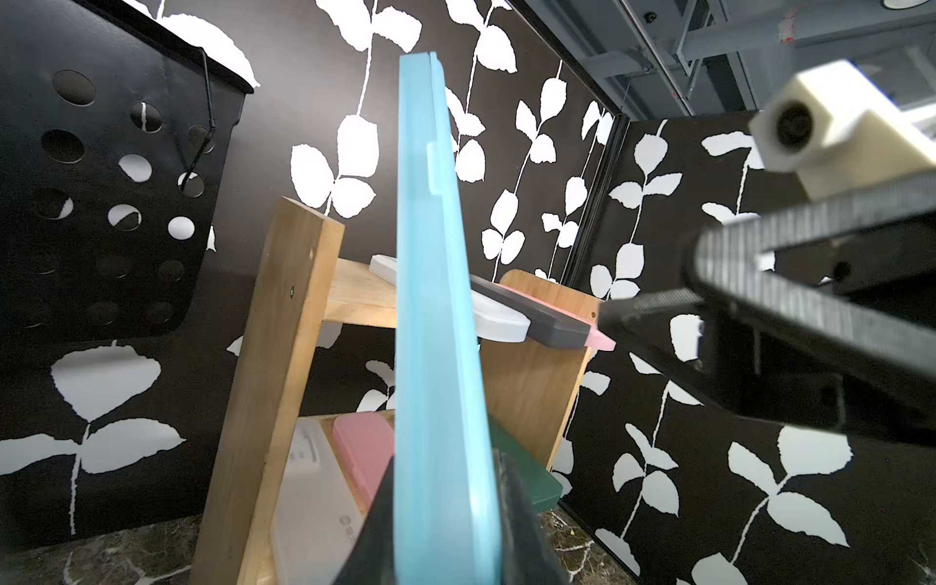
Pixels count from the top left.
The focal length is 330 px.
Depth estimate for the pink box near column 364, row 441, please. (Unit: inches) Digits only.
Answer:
16.2
